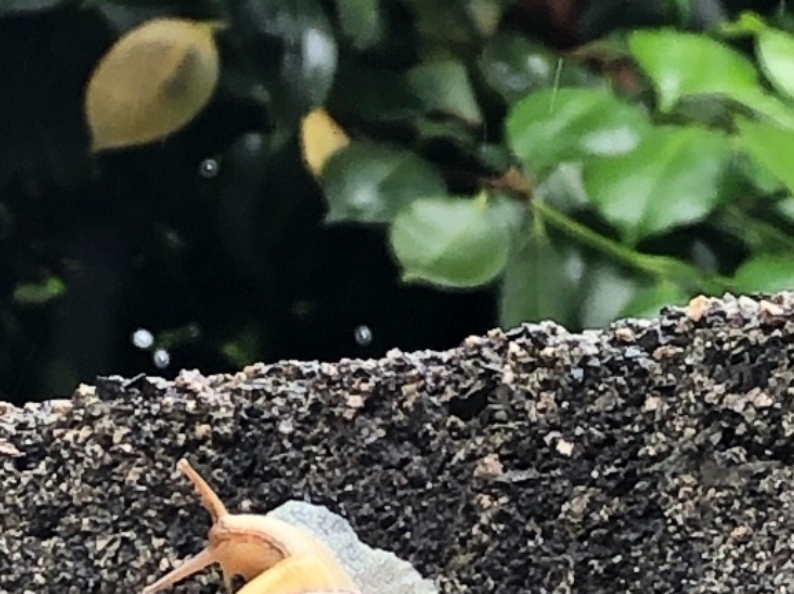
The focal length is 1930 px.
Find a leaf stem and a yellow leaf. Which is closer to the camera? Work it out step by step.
Leaf stem: pixel (614, 246), depth ≈ 38.0 cm
Yellow leaf: pixel (152, 83), depth ≈ 42.8 cm
Comparison: 38.0 < 42.8
Closer to the camera: leaf stem
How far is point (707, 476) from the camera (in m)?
0.298
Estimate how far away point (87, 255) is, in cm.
48.1
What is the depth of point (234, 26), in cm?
41.4
